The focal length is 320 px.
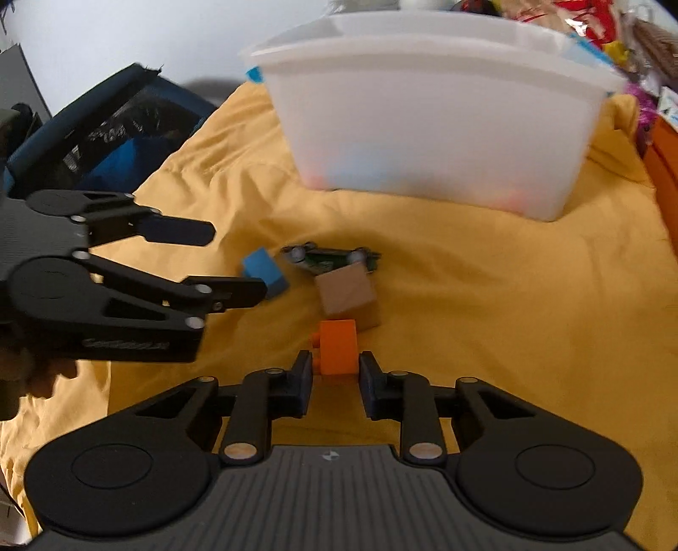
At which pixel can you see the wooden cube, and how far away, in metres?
[347, 292], 0.177 metres

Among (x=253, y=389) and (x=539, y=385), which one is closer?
(x=253, y=389)

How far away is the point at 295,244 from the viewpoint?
9.06 inches

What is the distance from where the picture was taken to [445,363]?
166mm

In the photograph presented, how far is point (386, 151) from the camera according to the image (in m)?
0.224

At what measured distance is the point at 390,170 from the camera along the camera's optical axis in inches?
9.37

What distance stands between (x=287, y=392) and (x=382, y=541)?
0.061 metres

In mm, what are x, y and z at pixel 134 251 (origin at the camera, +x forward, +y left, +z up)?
(268, 202, 34)

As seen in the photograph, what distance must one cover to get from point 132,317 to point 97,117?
0.561 metres

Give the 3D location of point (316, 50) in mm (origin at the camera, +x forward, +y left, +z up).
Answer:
(156, 13, 146)

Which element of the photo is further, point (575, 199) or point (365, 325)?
point (575, 199)

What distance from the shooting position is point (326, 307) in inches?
6.80

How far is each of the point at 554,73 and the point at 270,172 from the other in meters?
0.264

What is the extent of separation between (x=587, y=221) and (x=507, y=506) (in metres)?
0.268

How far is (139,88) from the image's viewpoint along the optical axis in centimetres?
48.9

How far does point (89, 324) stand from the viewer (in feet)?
0.280

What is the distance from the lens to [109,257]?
0.911 ft

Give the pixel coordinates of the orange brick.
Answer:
(337, 345)

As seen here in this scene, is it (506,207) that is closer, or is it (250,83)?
(506,207)
